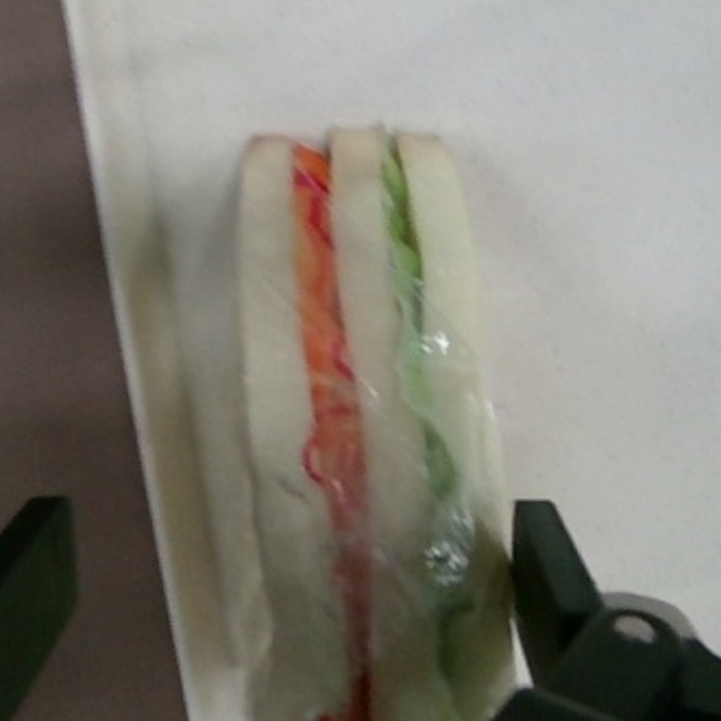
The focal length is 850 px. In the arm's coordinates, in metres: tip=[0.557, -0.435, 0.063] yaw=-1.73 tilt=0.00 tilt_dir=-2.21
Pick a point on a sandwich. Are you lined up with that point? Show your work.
Sandwich: pixel (360, 347)
Going straight down, the gripper lands at: (298, 519)
Offset right in the image ≈ 0.012 m
Offset up in the image ≈ 0.035 m
Image right, in the arm's axes = (cos(yaw), sin(yaw)) = (cos(-1.73), sin(-1.73)) = (-0.159, -0.987)
Image up, in the arm's axes = (-sin(yaw), cos(yaw)) = (0.987, -0.159)
Move = offset right × image right + offset up × image up = 0.012 × (-0.159, -0.987) + 0.035 × (0.987, -0.159) = (0.033, -0.017) m
Target = tip + move = (0.557, -0.435) + (0.033, -0.017) = (0.590, -0.452) m
Length of the move = √(0.033² + (-0.017)²) = 0.037 m
Lined up (within 0.02 m)? 0.037 ≥ 0.02, so no
